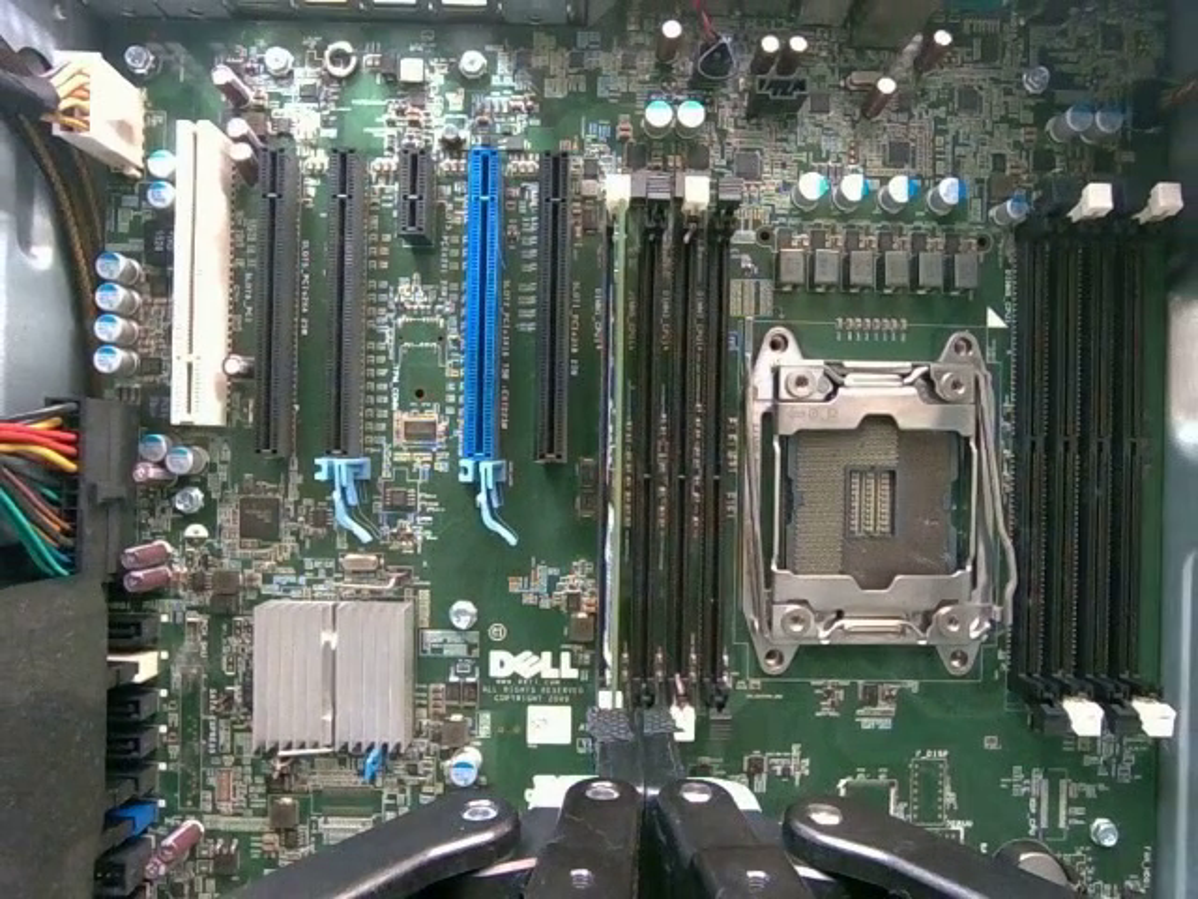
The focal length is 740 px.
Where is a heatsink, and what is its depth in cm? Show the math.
Location: (334, 663)
Endpoints: (255, 675), (414, 675)
Size in the image = 414 - 255 = 159 px
True size ≈ 4.5 cm
Depth = focal length · true size / size in the image = 740 · 4.5 / 159 = 20.9 cm
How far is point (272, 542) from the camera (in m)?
0.22
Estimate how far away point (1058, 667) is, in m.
0.22
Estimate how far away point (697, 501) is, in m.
0.22
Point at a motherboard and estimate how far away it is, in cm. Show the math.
Location: (687, 364)
Endpoints: (139, 448), (1157, 448)
Size in the image = 1157 - 139 = 1018 px
True size ≈ 30.4 cm
Depth = focal length · true size / size in the image = 740 · 30.4 / 1018 = 22.1 cm
